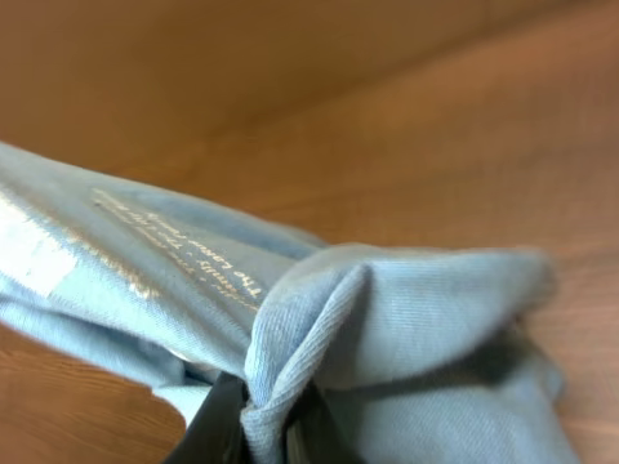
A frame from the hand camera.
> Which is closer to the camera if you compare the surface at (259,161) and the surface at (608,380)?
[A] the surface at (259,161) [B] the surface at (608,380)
[B] the surface at (608,380)
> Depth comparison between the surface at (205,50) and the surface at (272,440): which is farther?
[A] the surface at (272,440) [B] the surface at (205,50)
[B] the surface at (205,50)
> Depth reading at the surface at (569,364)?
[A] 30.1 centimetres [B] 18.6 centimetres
[A] 30.1 centimetres
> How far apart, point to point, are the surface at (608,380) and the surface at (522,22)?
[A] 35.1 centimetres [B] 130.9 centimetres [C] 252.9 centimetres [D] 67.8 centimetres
[A] 35.1 centimetres
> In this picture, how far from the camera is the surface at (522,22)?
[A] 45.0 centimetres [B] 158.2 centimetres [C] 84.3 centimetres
[A] 45.0 centimetres
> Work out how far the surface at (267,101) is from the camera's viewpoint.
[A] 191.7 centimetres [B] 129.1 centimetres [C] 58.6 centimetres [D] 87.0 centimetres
[C] 58.6 centimetres
